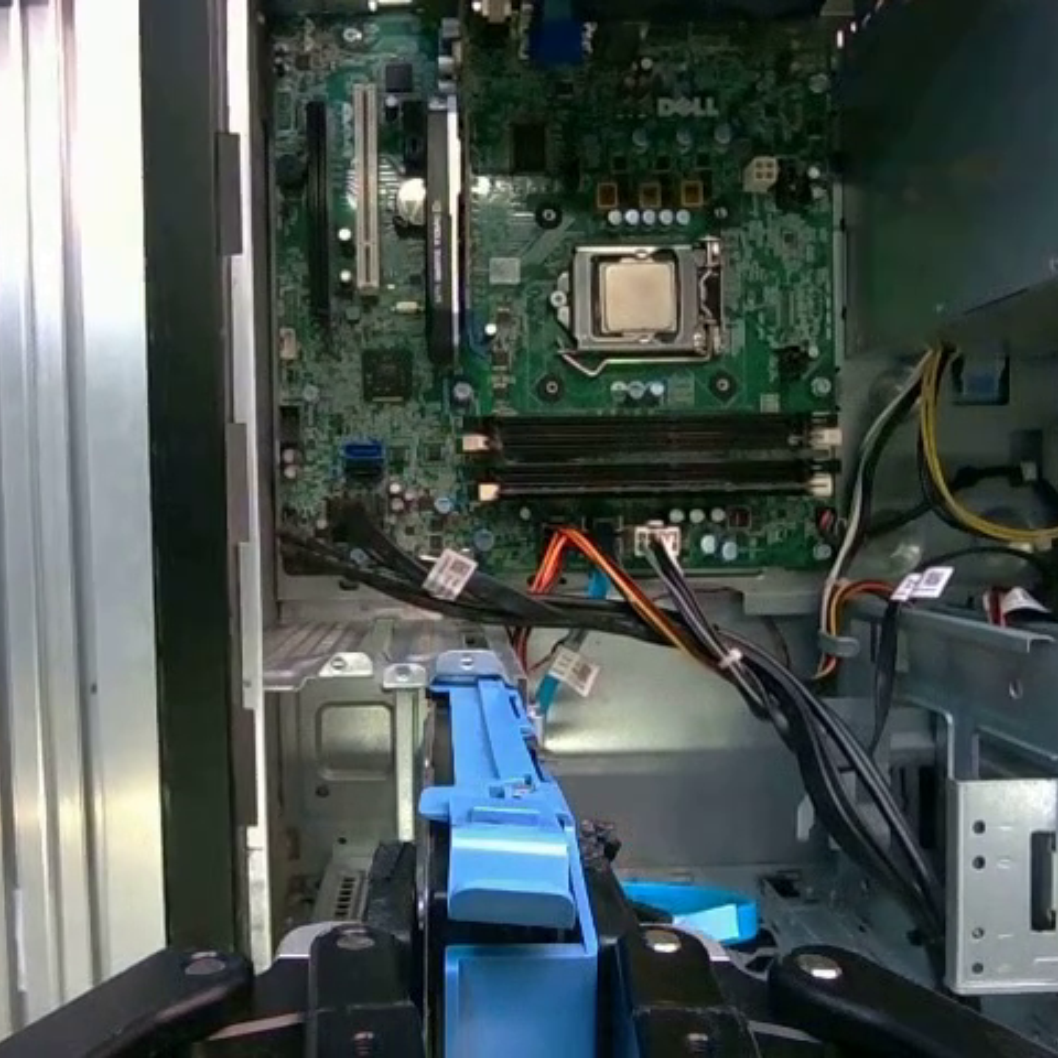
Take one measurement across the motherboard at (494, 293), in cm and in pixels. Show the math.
Actual span ≈ 24.3 cm
Opposite edges: (276, 296), (833, 290)
Apparent span = sqrt((833 - 276)^2 + (296 - 290)^2) = 557 px
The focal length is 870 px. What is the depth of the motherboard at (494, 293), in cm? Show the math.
Depth = focal length * actual span / apparent span = 870 * 24.3 / 557 = 38.0 cm
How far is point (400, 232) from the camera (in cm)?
37.5
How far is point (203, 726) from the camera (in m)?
0.23
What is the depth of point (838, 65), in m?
0.38
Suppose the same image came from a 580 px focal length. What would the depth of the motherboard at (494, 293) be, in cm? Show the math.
Depth = focal length * actual span / apparent span = 580 * 24.3 / 557 = 25.3 cm
